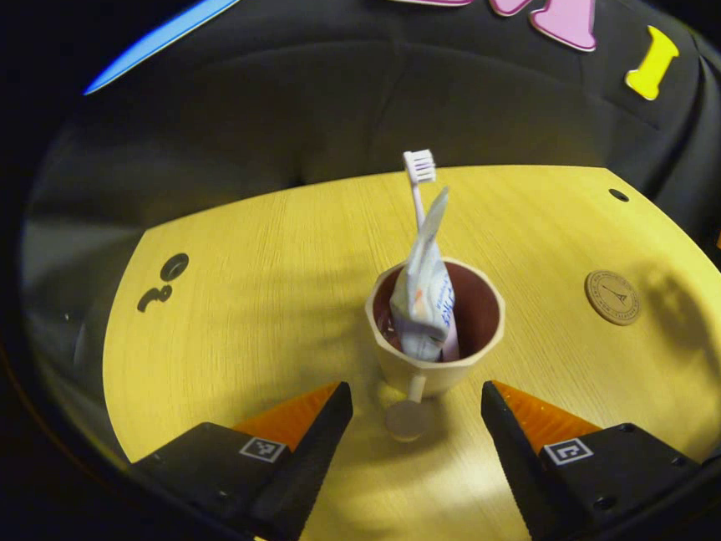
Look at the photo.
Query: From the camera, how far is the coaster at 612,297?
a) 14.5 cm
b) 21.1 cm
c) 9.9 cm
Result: b)
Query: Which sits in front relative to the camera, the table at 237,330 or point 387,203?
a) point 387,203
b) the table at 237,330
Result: b)
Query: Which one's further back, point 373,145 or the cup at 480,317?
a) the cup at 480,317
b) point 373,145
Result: b)
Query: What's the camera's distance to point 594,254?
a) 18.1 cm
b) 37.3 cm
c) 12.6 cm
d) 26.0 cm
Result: d)
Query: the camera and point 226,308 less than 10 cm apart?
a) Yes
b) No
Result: b)
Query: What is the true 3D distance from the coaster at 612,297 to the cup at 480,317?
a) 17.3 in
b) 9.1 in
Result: b)
